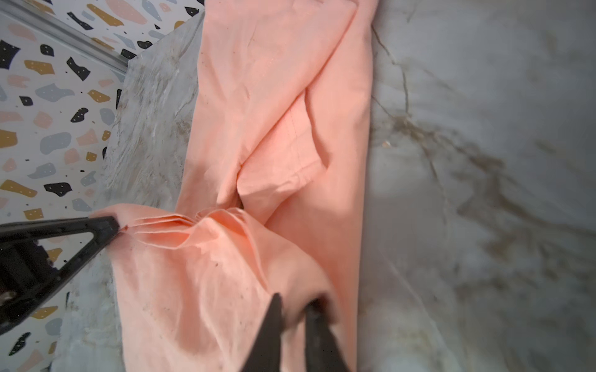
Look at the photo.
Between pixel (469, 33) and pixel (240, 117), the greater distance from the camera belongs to pixel (240, 117).
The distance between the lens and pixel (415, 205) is 11.8 cm.
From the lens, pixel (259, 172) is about 17.0 cm away.
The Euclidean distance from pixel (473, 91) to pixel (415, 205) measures 6.5 cm.
